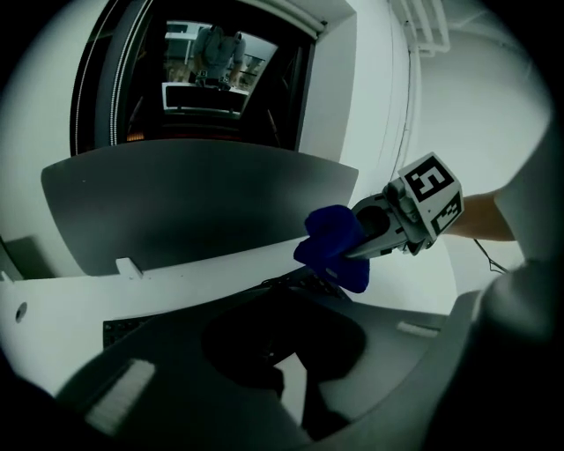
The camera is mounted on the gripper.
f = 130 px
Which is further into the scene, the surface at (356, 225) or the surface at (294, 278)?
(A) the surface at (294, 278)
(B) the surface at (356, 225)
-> A
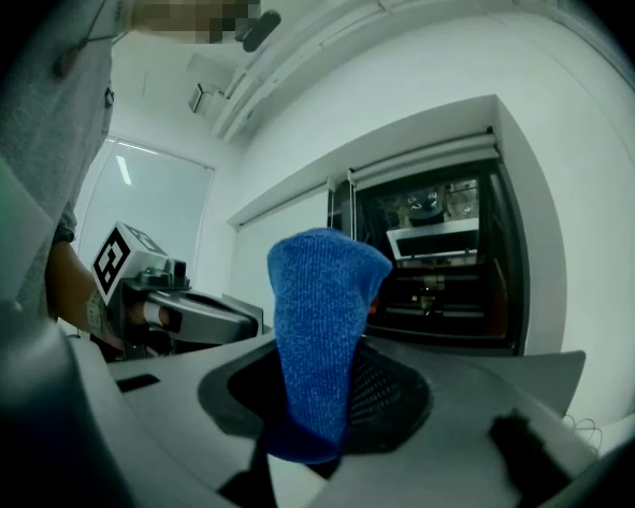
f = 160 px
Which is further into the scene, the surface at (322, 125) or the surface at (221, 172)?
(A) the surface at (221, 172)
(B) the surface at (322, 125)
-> A
